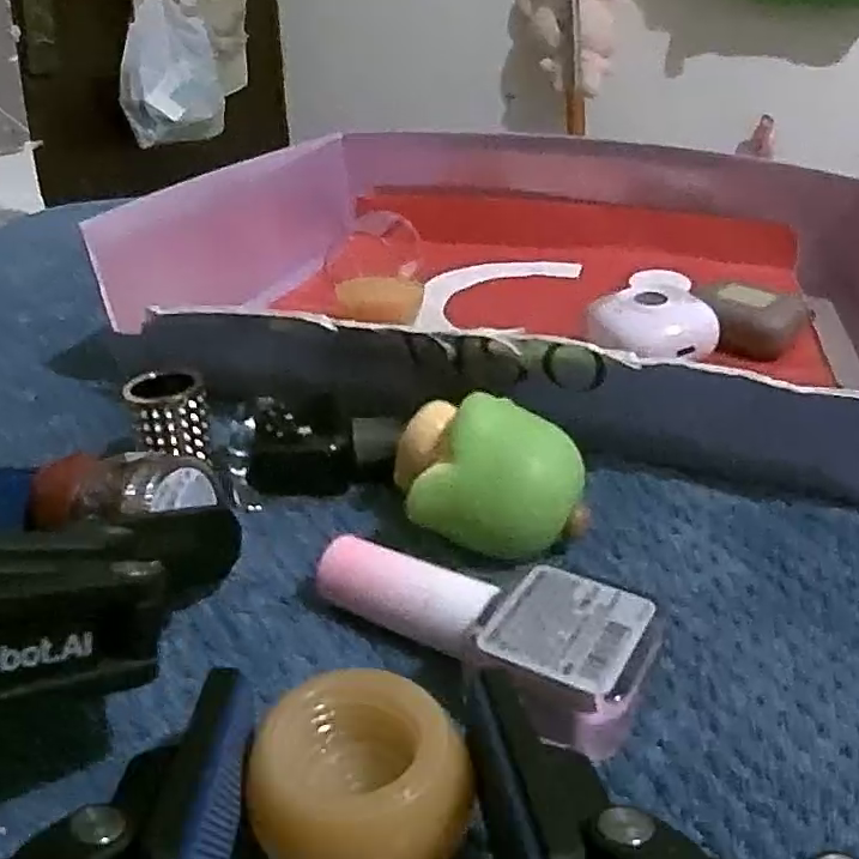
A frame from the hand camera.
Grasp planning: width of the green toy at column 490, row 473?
Maybe 5.1cm.
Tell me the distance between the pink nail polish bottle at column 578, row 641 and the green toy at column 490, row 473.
Somewhere around 5.0cm.
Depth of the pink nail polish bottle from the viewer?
The camera is 13.2cm from the pink nail polish bottle.
